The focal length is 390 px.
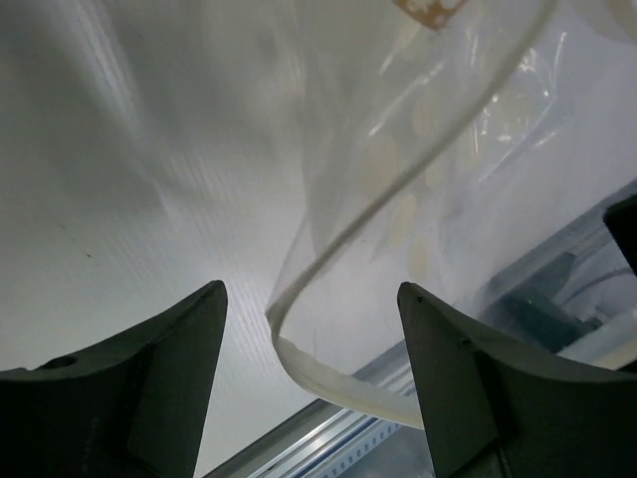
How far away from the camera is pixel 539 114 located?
0.973 feet

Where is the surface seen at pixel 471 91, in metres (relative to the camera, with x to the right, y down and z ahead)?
(0.094, -0.094, 0.240)

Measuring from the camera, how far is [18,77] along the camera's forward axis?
121mm

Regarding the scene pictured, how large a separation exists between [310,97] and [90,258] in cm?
12.0

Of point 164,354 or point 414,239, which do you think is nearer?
point 164,354

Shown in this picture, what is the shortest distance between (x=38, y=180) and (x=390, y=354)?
12.00 inches

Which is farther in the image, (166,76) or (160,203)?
(160,203)

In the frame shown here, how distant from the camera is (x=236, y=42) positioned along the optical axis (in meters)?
0.15

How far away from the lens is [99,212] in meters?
0.15

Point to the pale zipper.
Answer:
(349,389)

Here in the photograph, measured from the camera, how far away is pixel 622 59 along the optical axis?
325 mm

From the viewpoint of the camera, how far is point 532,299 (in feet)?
1.48

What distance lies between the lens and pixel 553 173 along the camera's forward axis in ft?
1.19

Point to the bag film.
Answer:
[448, 198]

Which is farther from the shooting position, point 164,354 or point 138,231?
point 138,231

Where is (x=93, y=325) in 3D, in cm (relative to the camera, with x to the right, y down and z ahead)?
(-10.5, 3.8, 17.8)

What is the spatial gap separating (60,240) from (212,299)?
0.07 m

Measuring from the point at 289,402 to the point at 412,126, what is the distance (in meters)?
0.22

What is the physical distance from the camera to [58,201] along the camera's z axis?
0.14m
